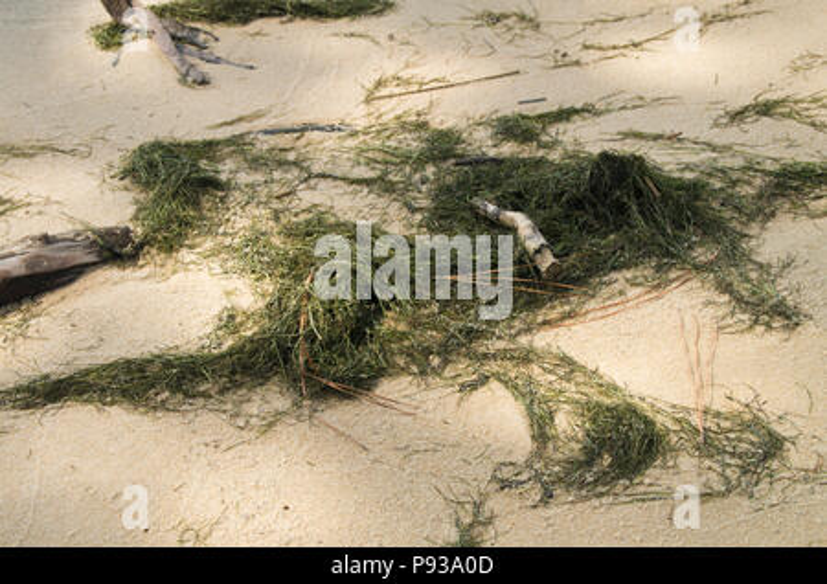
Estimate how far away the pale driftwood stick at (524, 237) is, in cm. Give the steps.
Edge pixels: (474, 197), (551, 274)
Actual size ≈ 38.6 cm
Apparent size = √((551 − 474)² + (274 − 197)²) = 109 px
Focal length ≈ 710 px
Depth = focal length × actual size ÷ apparent size = 710 × 38.6 ÷ 109 = 251.4 cm
